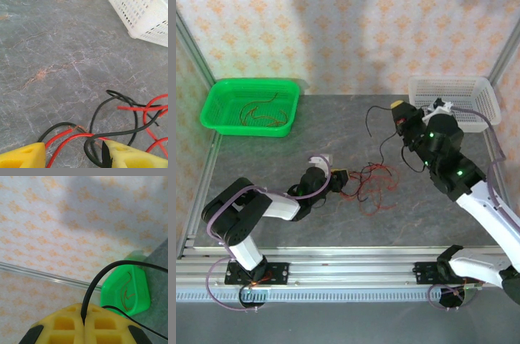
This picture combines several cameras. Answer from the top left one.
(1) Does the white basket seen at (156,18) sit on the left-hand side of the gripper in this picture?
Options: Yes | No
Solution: No
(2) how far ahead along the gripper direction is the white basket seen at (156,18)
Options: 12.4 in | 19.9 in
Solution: 12.4 in
